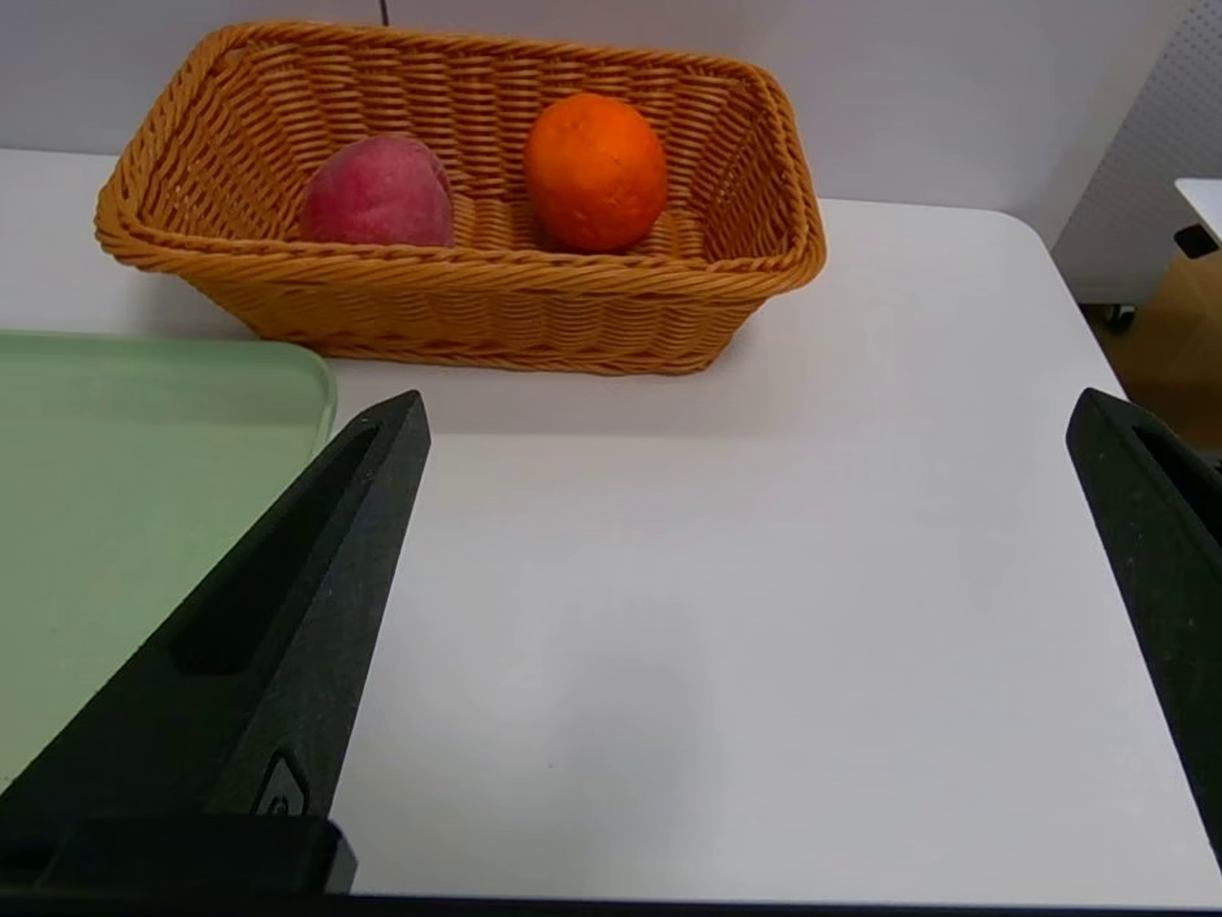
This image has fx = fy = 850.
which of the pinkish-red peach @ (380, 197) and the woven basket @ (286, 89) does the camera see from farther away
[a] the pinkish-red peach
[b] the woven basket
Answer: b
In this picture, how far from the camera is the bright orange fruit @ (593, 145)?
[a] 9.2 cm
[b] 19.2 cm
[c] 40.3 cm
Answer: c
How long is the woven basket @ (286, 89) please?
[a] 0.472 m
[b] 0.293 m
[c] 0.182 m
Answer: b
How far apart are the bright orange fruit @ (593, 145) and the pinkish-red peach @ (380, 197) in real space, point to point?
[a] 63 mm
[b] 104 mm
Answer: b
